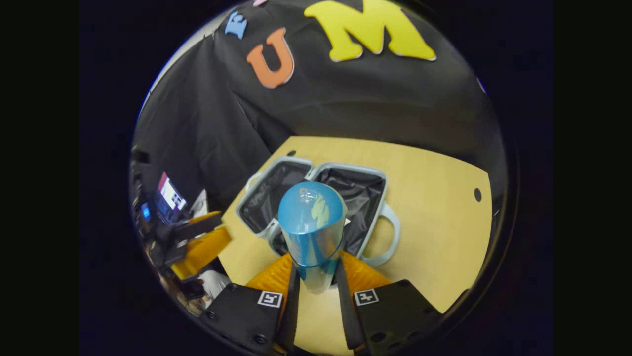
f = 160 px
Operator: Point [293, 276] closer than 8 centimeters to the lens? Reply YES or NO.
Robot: NO
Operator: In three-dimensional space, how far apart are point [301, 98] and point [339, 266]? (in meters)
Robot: 0.604
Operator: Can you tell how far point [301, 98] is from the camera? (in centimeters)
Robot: 50.6
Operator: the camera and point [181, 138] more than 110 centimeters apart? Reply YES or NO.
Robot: NO
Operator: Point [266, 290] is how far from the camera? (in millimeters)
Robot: 83
